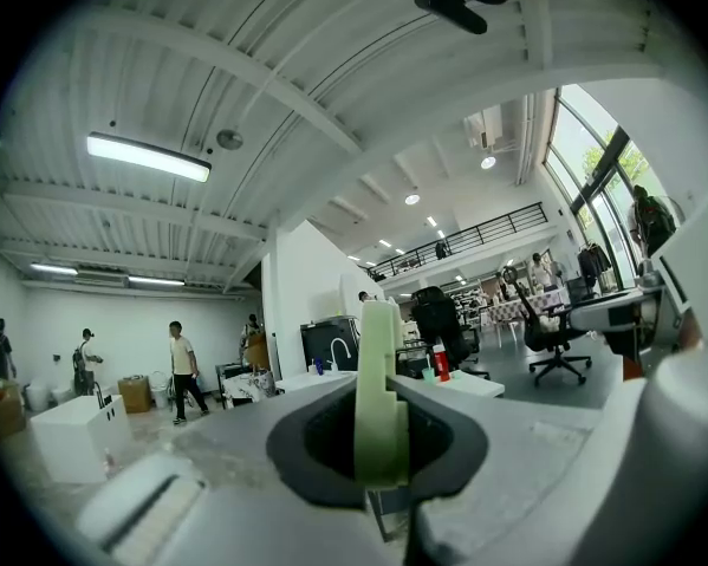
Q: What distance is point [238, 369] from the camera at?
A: 231.1 cm
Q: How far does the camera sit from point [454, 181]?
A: 575.0 cm
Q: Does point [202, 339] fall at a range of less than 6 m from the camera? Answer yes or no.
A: yes
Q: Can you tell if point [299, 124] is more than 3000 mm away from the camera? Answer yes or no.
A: no
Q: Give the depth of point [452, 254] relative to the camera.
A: 587.9 cm
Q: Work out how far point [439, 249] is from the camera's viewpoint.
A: 631.2 cm
